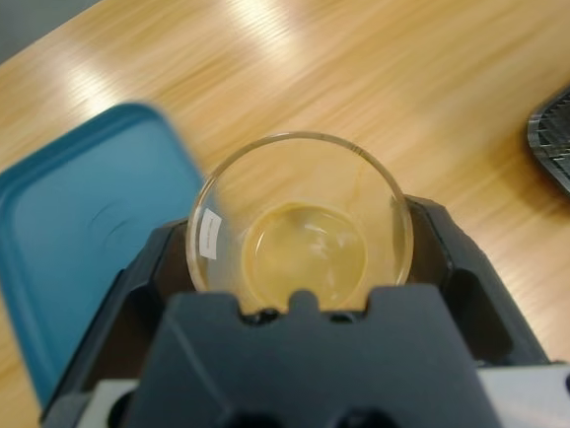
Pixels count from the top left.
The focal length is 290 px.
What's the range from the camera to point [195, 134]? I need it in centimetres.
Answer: 24.1 cm
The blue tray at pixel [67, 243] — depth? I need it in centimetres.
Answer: 22.9 cm
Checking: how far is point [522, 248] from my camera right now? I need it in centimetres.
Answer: 19.1 cm
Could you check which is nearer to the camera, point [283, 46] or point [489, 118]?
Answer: point [489, 118]
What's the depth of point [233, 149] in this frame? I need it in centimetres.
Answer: 23.4 cm
